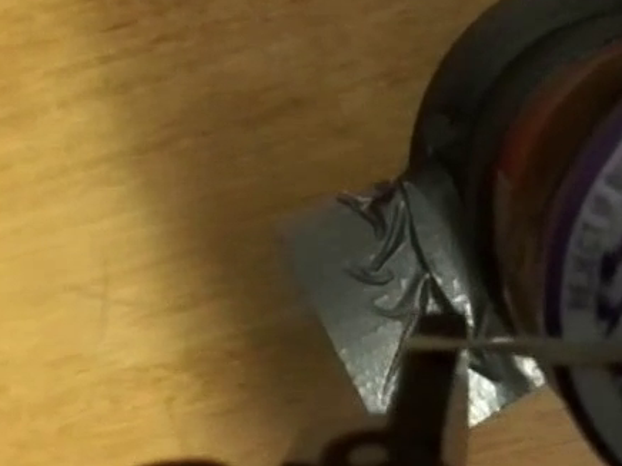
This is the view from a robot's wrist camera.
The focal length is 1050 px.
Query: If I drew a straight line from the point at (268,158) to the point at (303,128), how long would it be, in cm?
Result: 1.1 cm.
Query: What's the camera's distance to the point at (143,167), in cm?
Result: 26.4 cm.
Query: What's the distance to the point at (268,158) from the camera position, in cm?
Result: 26.0 cm.
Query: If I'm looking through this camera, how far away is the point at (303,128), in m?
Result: 0.258 m.
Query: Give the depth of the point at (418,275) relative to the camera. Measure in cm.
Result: 26.0 cm.
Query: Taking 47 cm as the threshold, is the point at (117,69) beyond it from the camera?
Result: No.
